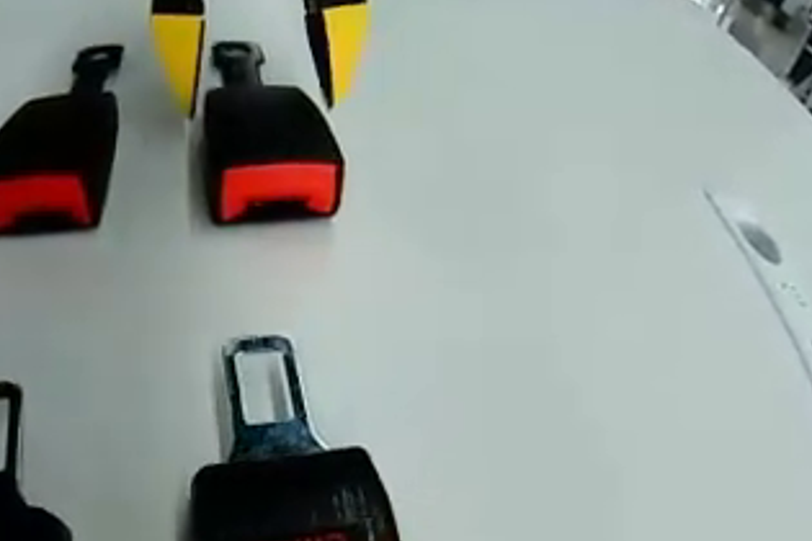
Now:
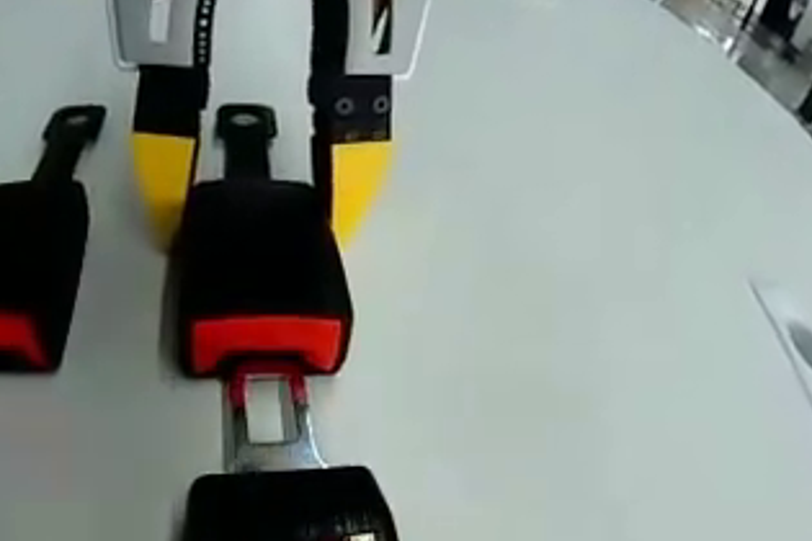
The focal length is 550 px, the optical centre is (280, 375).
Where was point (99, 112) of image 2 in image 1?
[117, 49]
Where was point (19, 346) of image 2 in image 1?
[67, 205]
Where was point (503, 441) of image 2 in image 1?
[471, 282]
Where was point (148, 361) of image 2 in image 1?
[177, 222]
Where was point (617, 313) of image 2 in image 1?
[573, 198]
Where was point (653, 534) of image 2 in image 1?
[613, 366]
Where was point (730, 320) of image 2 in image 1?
[685, 216]
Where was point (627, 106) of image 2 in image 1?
[592, 46]
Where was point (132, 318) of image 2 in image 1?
[158, 192]
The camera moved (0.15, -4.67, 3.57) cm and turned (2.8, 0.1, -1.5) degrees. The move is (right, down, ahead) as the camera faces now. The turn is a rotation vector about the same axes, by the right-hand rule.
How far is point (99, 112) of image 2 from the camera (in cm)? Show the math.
Same point in image 1: (117, 49)
Lens distortion: too large to triangulate
Depth ≈ 24.2 cm
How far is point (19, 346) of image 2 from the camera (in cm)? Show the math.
Same point in image 1: (67, 205)
Lens distortion: too large to triangulate
Depth ≈ 15.2 cm
